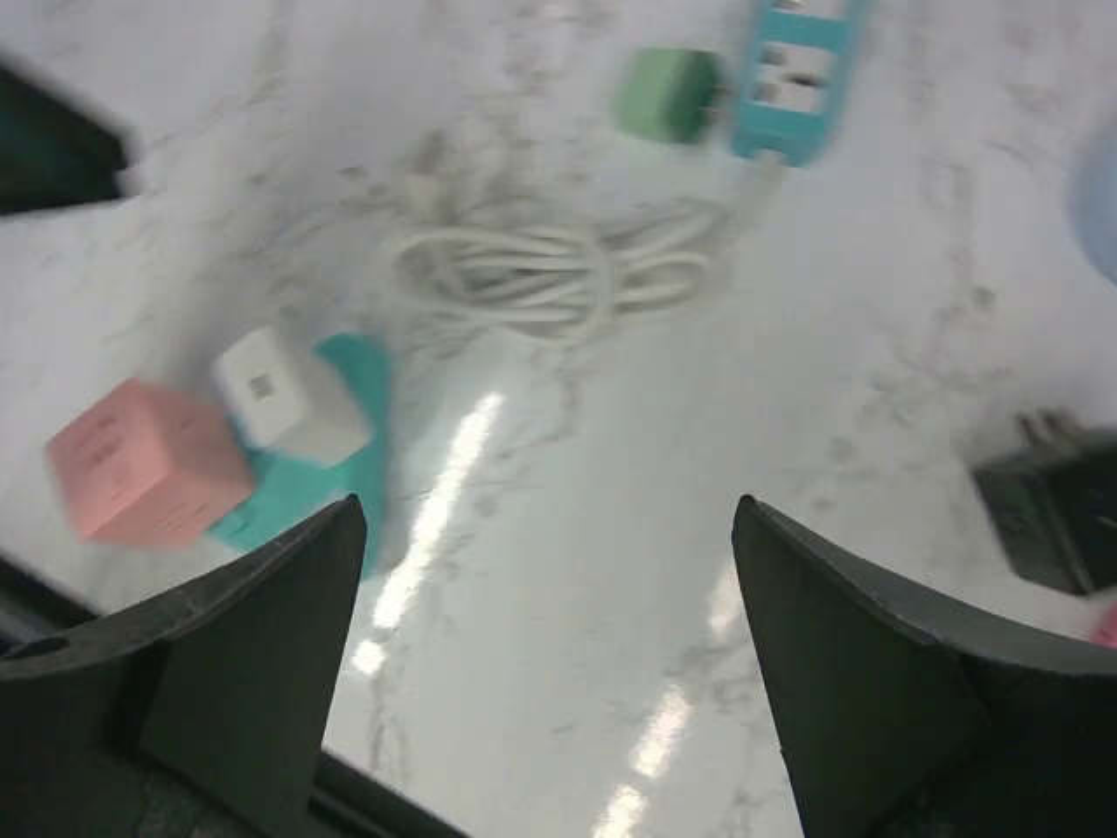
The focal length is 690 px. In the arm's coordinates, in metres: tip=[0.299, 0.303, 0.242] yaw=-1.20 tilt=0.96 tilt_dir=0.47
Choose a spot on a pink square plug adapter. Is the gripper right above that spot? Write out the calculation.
Pink square plug adapter: pixel (149, 467)
Where the gripper would land: (614, 493)
Gap right in the image ≈ -0.205 m
Gap up in the image ≈ 0.015 m
Image right, in the arm's axes = (cos(yaw), sin(yaw)) = (cos(-1.20), sin(-1.20)) = (0.362, -0.932)
Image up, in the arm's axes = (-sin(yaw), cos(yaw)) = (0.932, 0.362)
Move = gap right × image right + gap up × image up = -0.205 × (0.362, -0.932) + 0.015 × (0.932, 0.362) = (-0.060, 0.196) m
Goal = tip + move = (0.299, 0.303) + (-0.060, 0.196) = (0.239, 0.499) m
Distance to move = √((-0.060)² + 0.196²) = 0.205 m
Lined up (within 0.02 m)? 0.205 ≥ 0.02, so no
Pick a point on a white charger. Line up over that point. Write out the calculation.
White charger: pixel (292, 402)
Where the gripper would land: (614, 493)
Gap right in the image ≈ -0.137 m
Gap up in the image ≈ 0.043 m
Image right, in the arm's axes = (cos(yaw), sin(yaw)) = (cos(-1.20), sin(-1.20)) = (0.362, -0.932)
Image up, in the arm's axes = (-sin(yaw), cos(yaw)) = (0.932, 0.362)
Move = gap right × image right + gap up × image up = -0.137 × (0.362, -0.932) + 0.043 × (0.932, 0.362) = (-0.010, 0.143) m
Goal = tip + move = (0.299, 0.303) + (-0.010, 0.143) = (0.289, 0.446) m
Distance to move = √((-0.010)² + 0.143²) = 0.143 m
Lined up already (within 0.02 m)? 0.143 ≥ 0.02, so no
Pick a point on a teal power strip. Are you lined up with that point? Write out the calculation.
Teal power strip: pixel (800, 60)
Where the gripper would land: (614, 493)
Gap right in the image ≈ 0.101 m
Gap up in the image ≈ 0.217 m
Image right, in the arm's axes = (cos(yaw), sin(yaw)) = (cos(-1.20), sin(-1.20)) = (0.362, -0.932)
Image up, in the arm's axes = (-sin(yaw), cos(yaw)) = (0.932, 0.362)
Move = gap right × image right + gap up × image up = 0.101 × (0.362, -0.932) + 0.217 × (0.932, 0.362) = (0.239, -0.016) m
Goal = tip + move = (0.299, 0.303) + (0.239, -0.016) = (0.538, 0.287) m
Distance to move = √(0.239² + (-0.016)²) = 0.240 m
Lined up (within 0.02 m)? 0.240 ≥ 0.02, so no
